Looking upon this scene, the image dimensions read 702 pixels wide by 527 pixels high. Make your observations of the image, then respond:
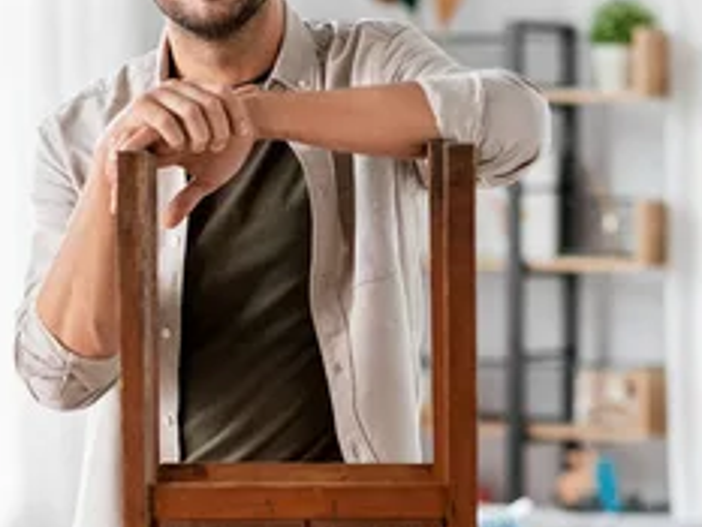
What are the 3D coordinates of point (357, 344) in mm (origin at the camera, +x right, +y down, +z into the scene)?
(5, 67, 2524)

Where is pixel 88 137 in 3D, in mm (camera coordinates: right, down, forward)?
(-225, -109, 2642)

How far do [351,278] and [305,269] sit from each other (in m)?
0.04

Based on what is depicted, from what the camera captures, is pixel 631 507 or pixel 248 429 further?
pixel 631 507

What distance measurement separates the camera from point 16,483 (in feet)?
22.1

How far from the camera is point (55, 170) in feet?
8.71

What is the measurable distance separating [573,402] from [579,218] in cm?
43

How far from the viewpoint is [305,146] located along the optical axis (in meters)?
2.51

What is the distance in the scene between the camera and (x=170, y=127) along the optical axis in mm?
2363

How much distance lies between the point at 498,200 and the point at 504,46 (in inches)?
15.9

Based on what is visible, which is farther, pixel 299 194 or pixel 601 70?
pixel 601 70

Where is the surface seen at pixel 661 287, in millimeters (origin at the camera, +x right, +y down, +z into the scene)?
(723, 56, 7247)

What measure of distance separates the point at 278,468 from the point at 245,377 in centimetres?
19

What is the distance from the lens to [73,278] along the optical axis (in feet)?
8.08

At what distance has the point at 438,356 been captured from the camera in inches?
94.2

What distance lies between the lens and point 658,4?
280 inches

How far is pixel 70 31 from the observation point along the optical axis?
22.3 feet

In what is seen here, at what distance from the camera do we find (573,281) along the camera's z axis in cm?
735

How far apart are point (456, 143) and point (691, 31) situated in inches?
180

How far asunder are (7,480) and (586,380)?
4.56 ft

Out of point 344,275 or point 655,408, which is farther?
point 655,408
